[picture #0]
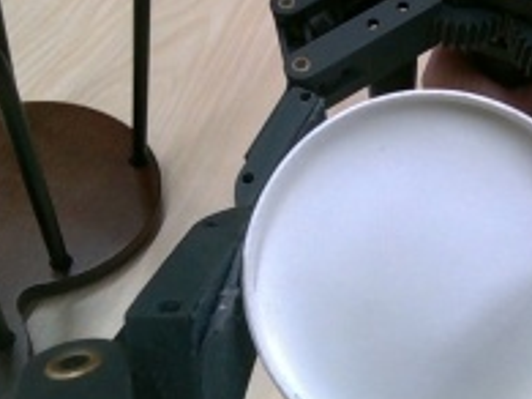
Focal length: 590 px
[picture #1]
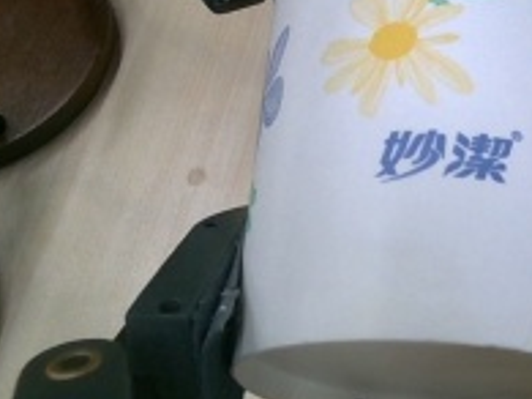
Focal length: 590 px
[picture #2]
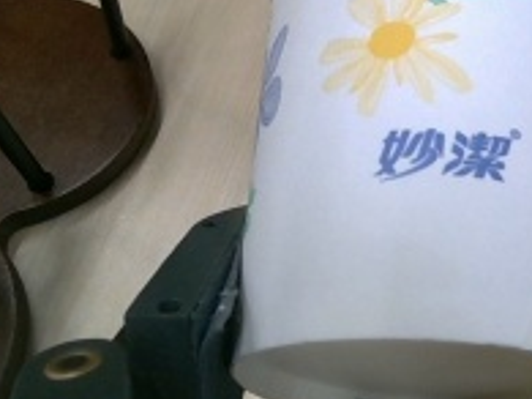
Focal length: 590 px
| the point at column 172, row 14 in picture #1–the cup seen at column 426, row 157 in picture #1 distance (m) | 0.19 |
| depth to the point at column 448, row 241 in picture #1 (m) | 0.06 |
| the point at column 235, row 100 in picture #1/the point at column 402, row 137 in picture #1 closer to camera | point at column 402, row 137 in picture #1 |
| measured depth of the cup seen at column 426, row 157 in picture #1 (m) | 0.06 |
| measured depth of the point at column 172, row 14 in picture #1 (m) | 0.23 |
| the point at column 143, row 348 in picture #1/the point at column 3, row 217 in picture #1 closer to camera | point at column 143, row 348 in picture #1 |
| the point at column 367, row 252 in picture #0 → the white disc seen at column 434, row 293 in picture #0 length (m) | 0.01 |
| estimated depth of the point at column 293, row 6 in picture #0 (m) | 0.17 |
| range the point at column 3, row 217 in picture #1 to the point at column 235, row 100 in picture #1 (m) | 0.08 |
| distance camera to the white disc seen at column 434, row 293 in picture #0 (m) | 0.08 |
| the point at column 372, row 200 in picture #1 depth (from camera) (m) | 0.06 |
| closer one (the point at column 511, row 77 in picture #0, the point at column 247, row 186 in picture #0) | point at column 247, row 186 in picture #0 |
